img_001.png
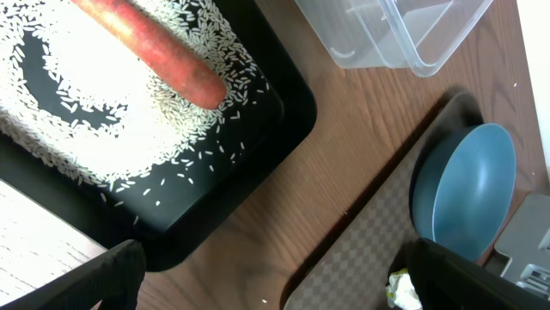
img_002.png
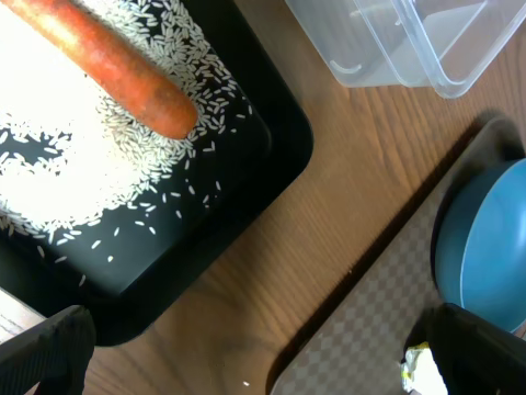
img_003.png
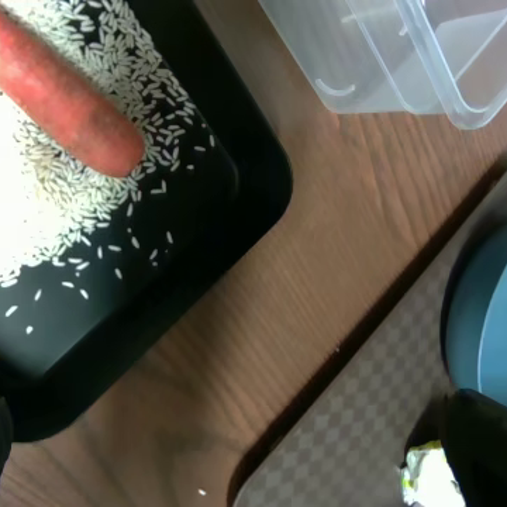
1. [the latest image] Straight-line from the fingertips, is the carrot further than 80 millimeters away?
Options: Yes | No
Yes
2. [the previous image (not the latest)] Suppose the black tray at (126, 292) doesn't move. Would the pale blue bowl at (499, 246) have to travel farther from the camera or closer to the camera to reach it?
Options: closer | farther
closer
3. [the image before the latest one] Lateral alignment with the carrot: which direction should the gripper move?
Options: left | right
left
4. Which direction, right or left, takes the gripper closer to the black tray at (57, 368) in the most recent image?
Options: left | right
left
